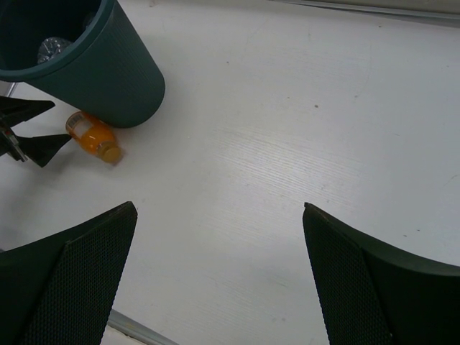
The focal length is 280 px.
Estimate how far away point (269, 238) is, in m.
0.485
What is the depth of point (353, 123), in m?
0.504
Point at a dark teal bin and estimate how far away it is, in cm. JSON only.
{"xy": [108, 75], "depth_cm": 42.9}
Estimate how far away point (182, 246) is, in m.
0.512
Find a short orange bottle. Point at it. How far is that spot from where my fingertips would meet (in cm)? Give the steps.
Where the fingertips would meet: pixel (218, 208), depth ≈ 14.9 cm
Short orange bottle: pixel (91, 133), depth ≈ 55.0 cm
Forward = object depth - fingertip depth = 55.0 - 14.9 = 40.1 cm
Right of the fingertips ≈ -26.6 cm
Down from the fingertips ≈ -10.2 cm
Distance = √(forward² + right² + down²) = √(40.1² + (-26.6)² + (-10.2)²) = 49.2 cm
